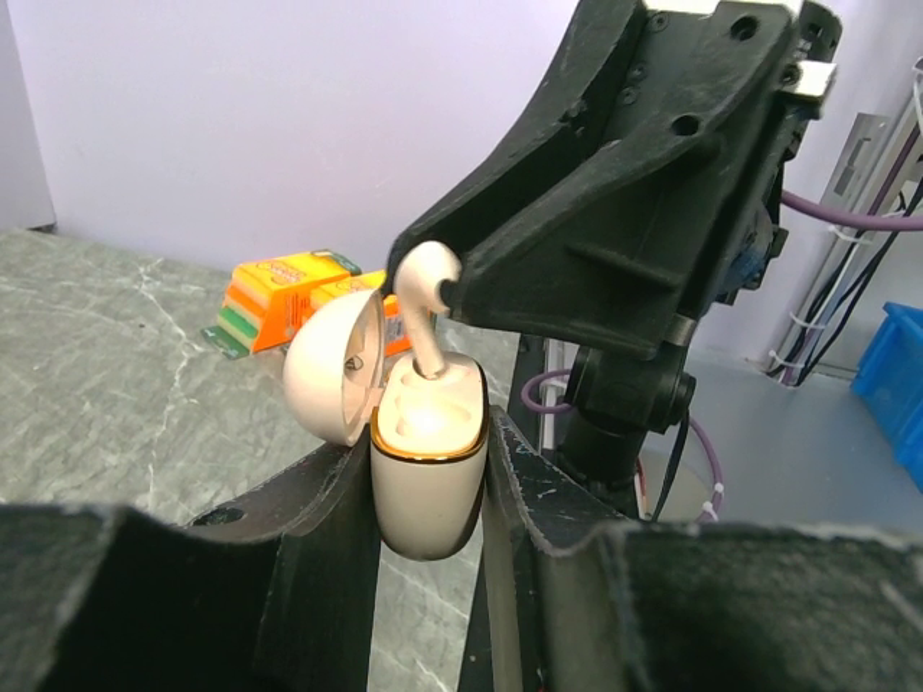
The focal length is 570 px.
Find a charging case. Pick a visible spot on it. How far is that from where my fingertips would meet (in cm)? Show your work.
Where the fingertips would meet: at (437, 416), depth ≈ 14.9 cm
Charging case: at (427, 424), depth ≈ 10.9 cm
Ahead = object depth − fingertip depth = 10.9 − 14.9 = -4.0 cm
Right of the fingertips ≈ 0.0 cm
Down from the fingertips ≈ -0.3 cm
Total distance = √(ahead² + right² + down²) = √((-4.0)² + 0.0² + (-0.3)²) = 4.0 cm
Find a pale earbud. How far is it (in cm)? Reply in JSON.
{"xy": [430, 265], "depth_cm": 12.1}
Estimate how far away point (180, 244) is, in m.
0.79
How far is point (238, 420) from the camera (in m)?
0.49
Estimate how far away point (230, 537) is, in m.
0.06
